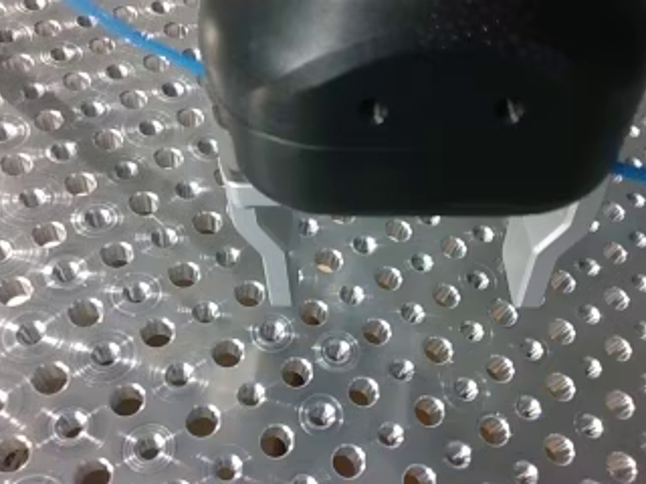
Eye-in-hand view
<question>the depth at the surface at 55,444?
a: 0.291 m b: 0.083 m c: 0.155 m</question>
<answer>c</answer>
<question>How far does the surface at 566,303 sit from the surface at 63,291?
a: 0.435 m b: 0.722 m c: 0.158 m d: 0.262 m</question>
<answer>c</answer>
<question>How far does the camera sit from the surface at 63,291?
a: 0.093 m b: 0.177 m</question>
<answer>b</answer>
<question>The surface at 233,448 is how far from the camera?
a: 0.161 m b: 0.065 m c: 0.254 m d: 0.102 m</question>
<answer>a</answer>
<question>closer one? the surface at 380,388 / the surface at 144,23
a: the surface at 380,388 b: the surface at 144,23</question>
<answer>a</answer>
